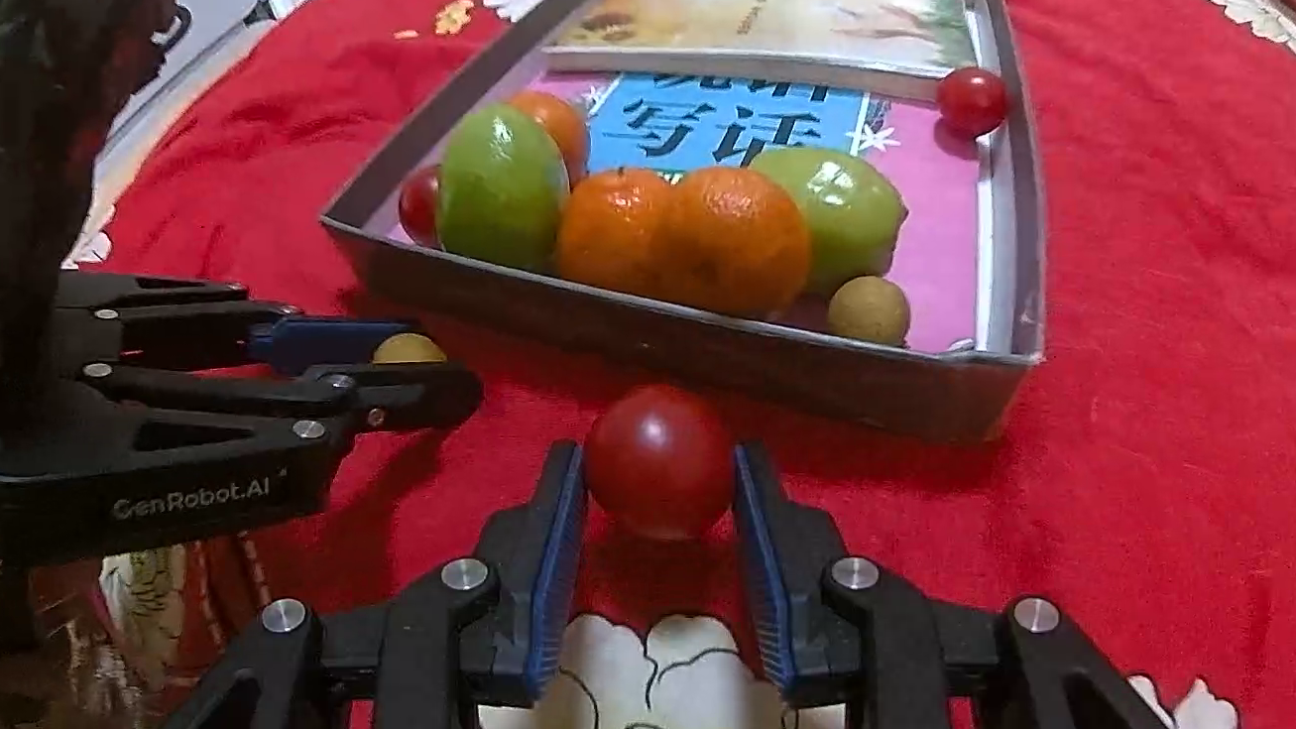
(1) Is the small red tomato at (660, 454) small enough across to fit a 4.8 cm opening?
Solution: yes
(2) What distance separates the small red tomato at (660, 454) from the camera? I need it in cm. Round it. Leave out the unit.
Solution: 11
